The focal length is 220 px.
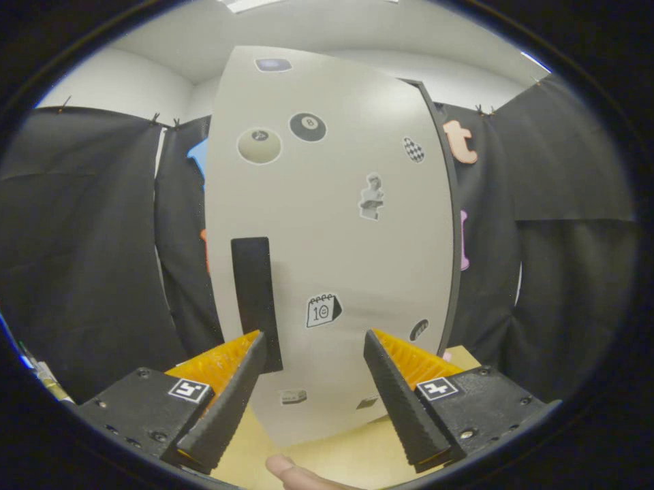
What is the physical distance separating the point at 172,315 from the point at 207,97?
159.5 centimetres

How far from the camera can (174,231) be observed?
82.2 cm

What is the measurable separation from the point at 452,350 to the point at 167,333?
1362 mm

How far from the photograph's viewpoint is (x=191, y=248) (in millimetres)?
832

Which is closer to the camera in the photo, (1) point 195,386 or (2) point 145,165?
(1) point 195,386

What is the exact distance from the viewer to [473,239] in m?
0.80

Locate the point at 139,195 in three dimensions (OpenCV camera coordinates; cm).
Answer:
(-86.3, -27.2, 71.1)

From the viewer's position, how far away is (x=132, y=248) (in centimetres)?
68.9

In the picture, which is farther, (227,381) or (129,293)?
(129,293)

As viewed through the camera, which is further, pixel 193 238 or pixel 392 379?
pixel 193 238

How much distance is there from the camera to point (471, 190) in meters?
0.78

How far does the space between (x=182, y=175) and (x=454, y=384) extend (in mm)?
1131

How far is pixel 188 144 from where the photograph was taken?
0.80 metres

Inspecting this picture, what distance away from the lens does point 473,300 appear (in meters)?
0.82

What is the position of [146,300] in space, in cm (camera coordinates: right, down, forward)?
(-83.7, 30.0, 72.9)

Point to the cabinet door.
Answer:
(335,238)

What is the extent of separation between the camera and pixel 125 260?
649 millimetres

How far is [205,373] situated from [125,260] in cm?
99.3
